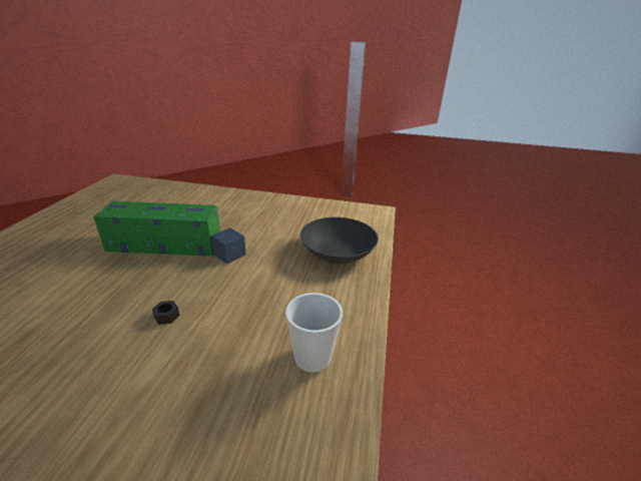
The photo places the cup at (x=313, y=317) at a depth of 49 centimetres.
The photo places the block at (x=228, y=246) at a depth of 65 centimetres.
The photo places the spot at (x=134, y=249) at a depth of 68 centimetres.
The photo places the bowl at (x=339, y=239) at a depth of 74 centimetres.
